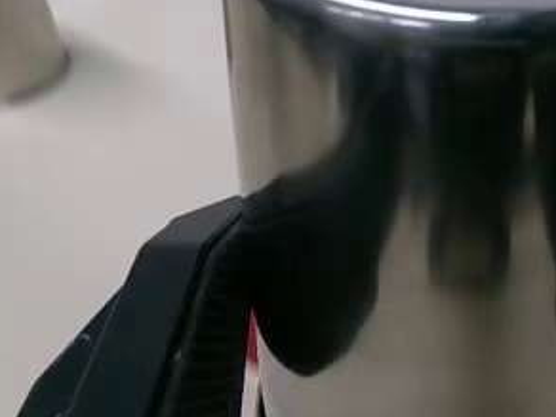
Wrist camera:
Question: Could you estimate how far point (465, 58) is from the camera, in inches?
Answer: About 2.4 in.

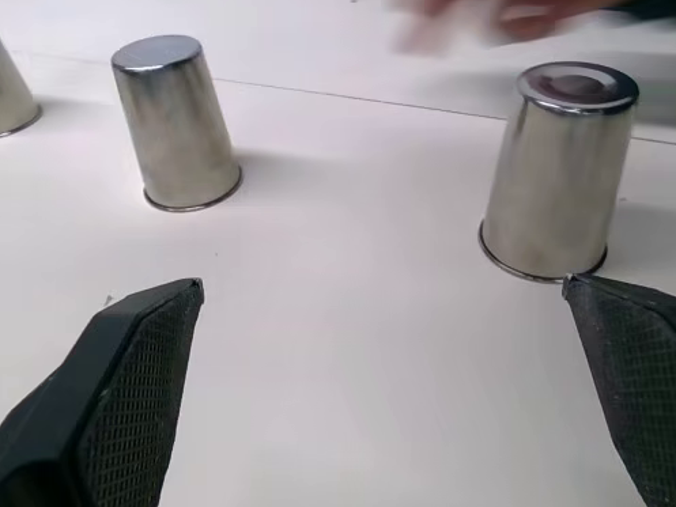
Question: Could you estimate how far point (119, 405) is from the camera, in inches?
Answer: About 2.6 in.

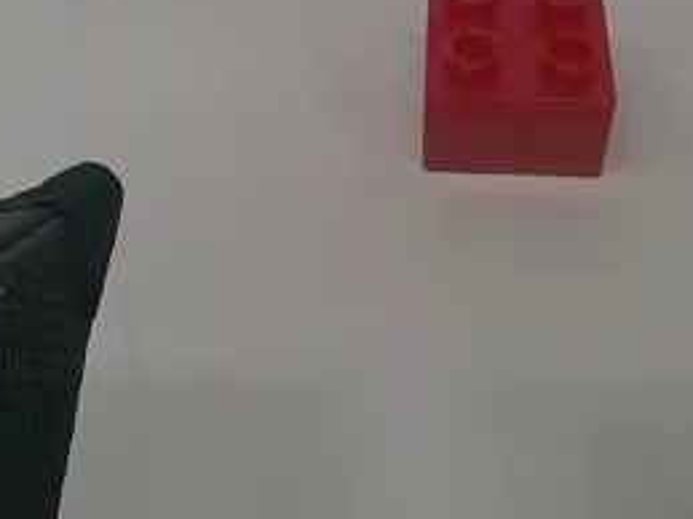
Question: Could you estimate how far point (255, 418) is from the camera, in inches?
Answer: About 5.6 in.

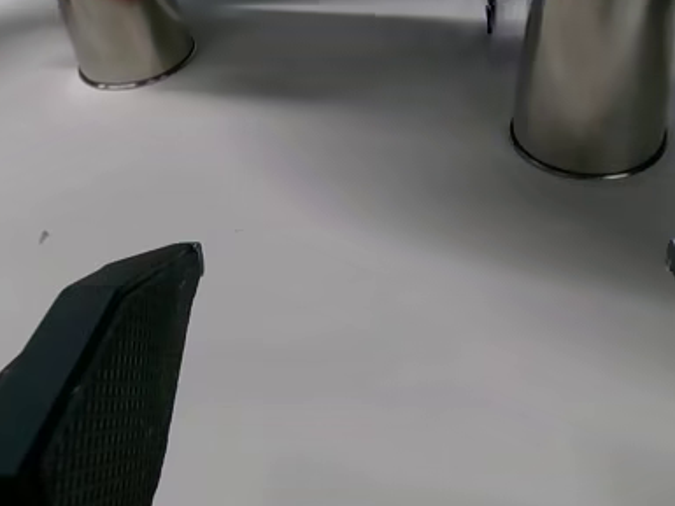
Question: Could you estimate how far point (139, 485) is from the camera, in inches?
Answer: About 3.2 in.

